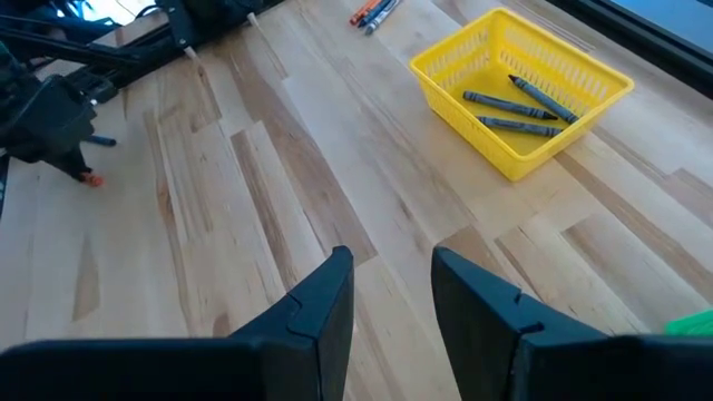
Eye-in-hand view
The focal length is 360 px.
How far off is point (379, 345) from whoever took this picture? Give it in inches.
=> About 11.0 inches.
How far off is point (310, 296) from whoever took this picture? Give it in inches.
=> About 2.9 inches.
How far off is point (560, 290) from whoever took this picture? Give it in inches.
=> About 10.6 inches.
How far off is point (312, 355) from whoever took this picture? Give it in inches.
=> About 2.1 inches.
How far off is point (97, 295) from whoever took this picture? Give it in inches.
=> About 14.4 inches.
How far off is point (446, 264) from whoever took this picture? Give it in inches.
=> About 3.6 inches.
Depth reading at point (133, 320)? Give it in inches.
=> About 13.5 inches.
